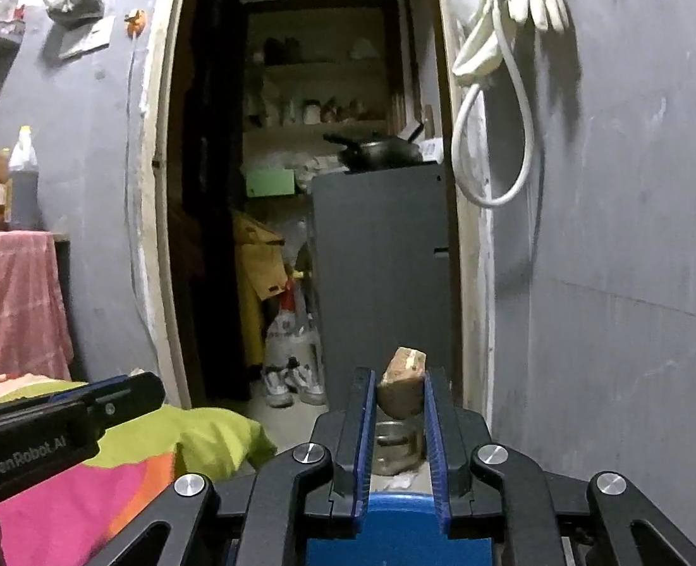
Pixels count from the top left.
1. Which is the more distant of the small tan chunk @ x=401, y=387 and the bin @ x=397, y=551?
bin
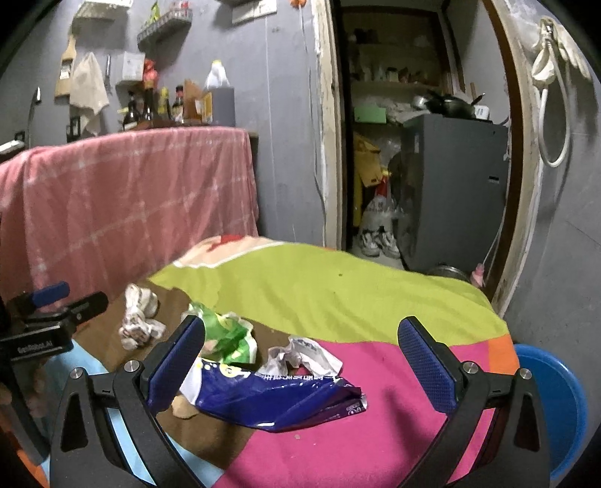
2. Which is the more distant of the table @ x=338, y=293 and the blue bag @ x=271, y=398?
table
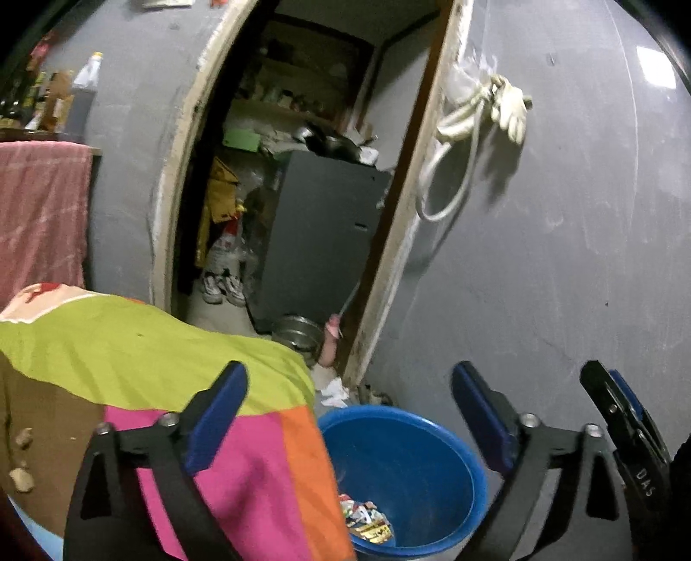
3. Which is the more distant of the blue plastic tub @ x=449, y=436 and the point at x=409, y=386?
point at x=409, y=386
